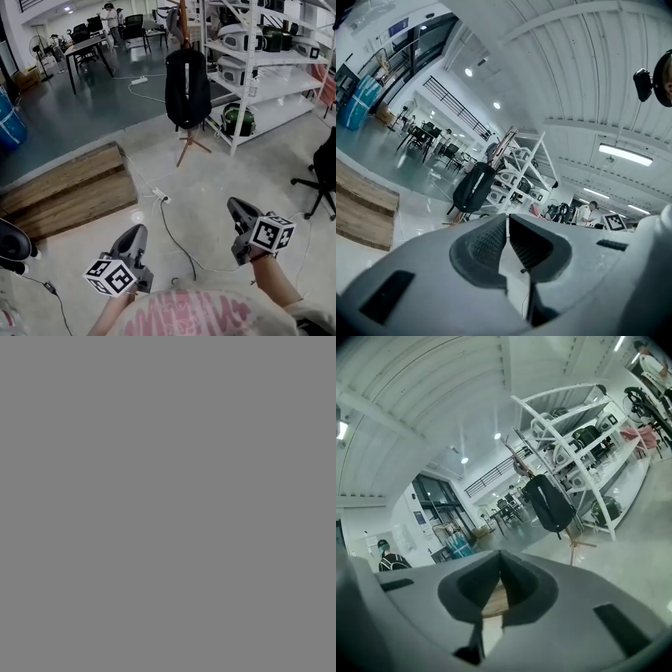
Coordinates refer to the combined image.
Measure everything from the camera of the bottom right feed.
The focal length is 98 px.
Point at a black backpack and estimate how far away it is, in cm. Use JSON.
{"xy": [548, 504], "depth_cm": 86.6}
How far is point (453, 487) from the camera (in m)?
6.481
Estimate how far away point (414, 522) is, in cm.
235.0
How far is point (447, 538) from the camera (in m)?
3.635
